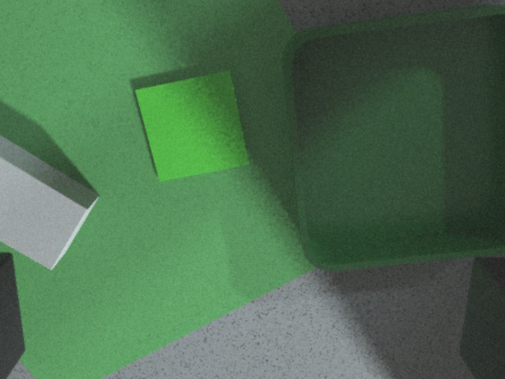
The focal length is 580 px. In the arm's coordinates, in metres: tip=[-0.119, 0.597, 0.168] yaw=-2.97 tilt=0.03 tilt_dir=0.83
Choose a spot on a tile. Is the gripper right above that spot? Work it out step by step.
Tile: pixel (193, 125)
Going straight down, the gripper lands at: (255, 109)
Offset right in the picture ≈ -0.035 m
Offset up in the picture ≈ -0.009 m
Picture right, in the arm's axes = (cos(yaw), sin(yaw)) = (cos(-2.97), sin(-2.97)) = (-0.985, -0.171)
Picture up, in the arm's axes = (-sin(yaw), cos(yaw)) = (0.171, -0.985)
Move = offset right * picture right + offset up * picture up = -0.035 * (-0.985, -0.171) + (-0.009) * (0.171, -0.985) = (0.033, 0.015) m
Goal = tip + move = (-0.119, 0.597) + (0.033, 0.015) = (-0.086, 0.612) m
Length of the move = sqrt(0.033^2 + 0.015^2) = 0.036 m
Lined up (within 0.02 m)? 0.036 >= 0.02, so no
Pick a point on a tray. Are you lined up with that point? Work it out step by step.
Tray: pixel (414, 134)
Going straight down, the gripper lands at: (255, 109)
Offset right in the picture ≈ 0.092 m
Offset up in the picture ≈ -0.013 m
Picture right, in the arm's axes = (cos(yaw), sin(yaw)) = (cos(-2.97), sin(-2.97)) = (-0.985, -0.171)
Picture up, in the arm's axes = (-sin(yaw), cos(yaw)) = (0.171, -0.985)
Move = offset right * picture right + offset up * picture up = 0.092 * (-0.985, -0.171) + (-0.013) * (0.171, -0.985) = (-0.093, -0.003) m
Goal = tip + move = (-0.119, 0.597) + (-0.093, -0.003) = (-0.212, 0.594) m
Length of the move = sqrt((-0.093)^2 + (-0.003)^2) = 0.093 m
Lined up (within 0.02 m)? 0.093 >= 0.02, so no
